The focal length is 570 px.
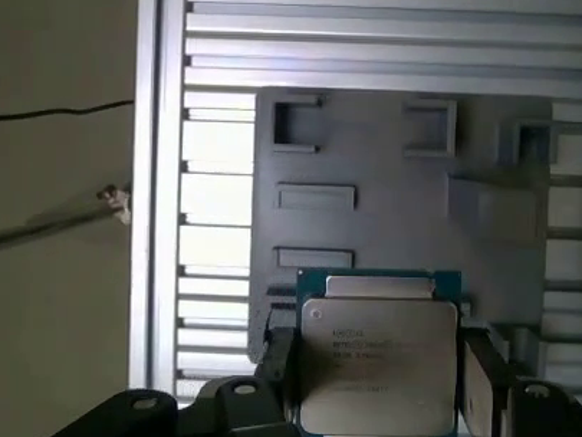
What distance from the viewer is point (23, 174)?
4.355 feet

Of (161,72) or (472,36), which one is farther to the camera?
(161,72)

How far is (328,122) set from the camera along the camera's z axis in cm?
41.3

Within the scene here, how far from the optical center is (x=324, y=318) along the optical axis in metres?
0.158

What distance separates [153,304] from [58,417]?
1109 millimetres

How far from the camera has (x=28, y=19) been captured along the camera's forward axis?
4.226 feet

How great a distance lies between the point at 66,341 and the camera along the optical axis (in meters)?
1.365

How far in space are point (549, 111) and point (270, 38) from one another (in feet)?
0.699

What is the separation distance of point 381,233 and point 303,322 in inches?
10.52

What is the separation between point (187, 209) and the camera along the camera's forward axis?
0.438 meters

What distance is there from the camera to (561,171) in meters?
0.406

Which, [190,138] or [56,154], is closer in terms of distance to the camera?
[190,138]

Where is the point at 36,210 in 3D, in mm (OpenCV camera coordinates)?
(-576, -20, 1334)

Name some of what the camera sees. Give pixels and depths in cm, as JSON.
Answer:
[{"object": "cpu", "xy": [380, 367], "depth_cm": 15.8}, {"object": "grey moulded tray", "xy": [377, 183], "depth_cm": 41.4}]

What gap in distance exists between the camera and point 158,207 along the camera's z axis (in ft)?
1.448

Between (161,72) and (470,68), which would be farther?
(161,72)

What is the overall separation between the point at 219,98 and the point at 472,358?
0.323 m

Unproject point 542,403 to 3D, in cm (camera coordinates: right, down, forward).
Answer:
(4.8, 3.5, 10.7)
